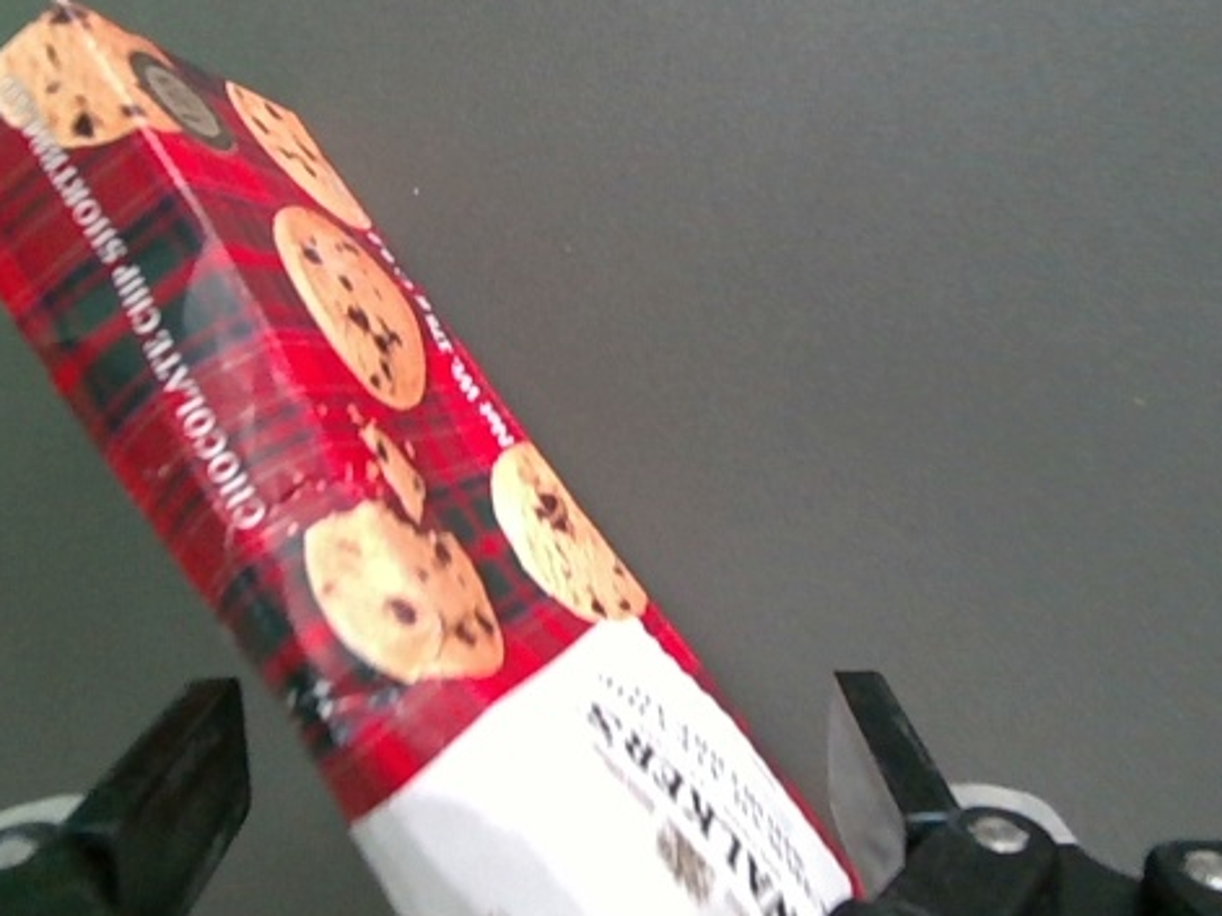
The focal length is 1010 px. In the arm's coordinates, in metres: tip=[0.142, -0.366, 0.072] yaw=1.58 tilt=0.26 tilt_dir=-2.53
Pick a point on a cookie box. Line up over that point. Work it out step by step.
Cookie box: at (548, 784)
Where the gripper would land: (529, 678)
Gap right in the picture ≈ 0.006 m
Gap up in the picture ≈ -0.012 m
Picture right, in the arm's axes = (cos(yaw), sin(yaw)) = (cos(1.58), sin(1.58)) = (-0.009, 1.000)
Picture up, in the arm's axes = (-sin(yaw), cos(yaw)) = (-1.000, -0.009)
Move = gap right × picture right + gap up × picture up = 0.006 × (-0.009, 1.000) + (-0.012) × (-1.000, -0.009) = (0.012, 0.006) m
Target = tip + move = (0.142, -0.366) + (0.012, 0.006) = (0.154, -0.360) m
Length of the move = √(0.012² + 0.006²) = 0.013 m
Lined up before moving (within 0.02 m)? 0.013 < 0.02, so yes
